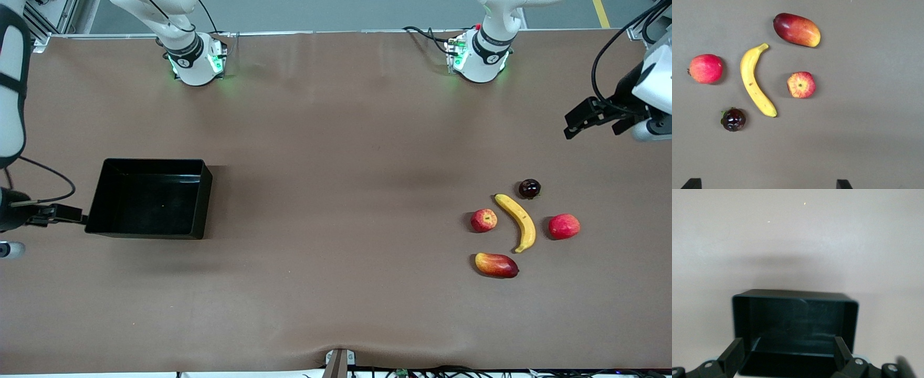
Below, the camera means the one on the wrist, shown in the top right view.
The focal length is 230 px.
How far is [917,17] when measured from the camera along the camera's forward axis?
610mm

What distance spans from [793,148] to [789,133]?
46 millimetres

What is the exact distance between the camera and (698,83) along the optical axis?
59.8 cm

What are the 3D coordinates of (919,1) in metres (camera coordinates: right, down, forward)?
(0.306, -0.236, 0.606)

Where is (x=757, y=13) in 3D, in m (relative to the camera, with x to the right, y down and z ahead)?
(-0.105, -0.208, 0.589)

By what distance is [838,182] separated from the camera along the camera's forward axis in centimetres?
14.4

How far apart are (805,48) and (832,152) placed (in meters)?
0.293

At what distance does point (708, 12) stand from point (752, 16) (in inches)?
4.58

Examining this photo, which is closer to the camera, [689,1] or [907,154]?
[689,1]

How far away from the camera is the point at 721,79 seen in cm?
60.0

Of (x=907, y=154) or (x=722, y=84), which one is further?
(x=907, y=154)

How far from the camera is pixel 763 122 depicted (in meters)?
0.617

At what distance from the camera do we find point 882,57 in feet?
2.016

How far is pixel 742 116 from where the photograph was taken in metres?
0.577

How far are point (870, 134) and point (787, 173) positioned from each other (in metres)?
0.254

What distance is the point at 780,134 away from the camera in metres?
0.623

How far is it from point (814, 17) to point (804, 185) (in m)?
0.461

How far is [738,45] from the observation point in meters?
0.595

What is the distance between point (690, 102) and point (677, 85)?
0.191ft

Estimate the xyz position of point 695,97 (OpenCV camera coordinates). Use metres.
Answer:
(-0.278, 0.007, 0.601)

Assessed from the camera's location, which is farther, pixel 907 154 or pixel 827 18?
pixel 907 154
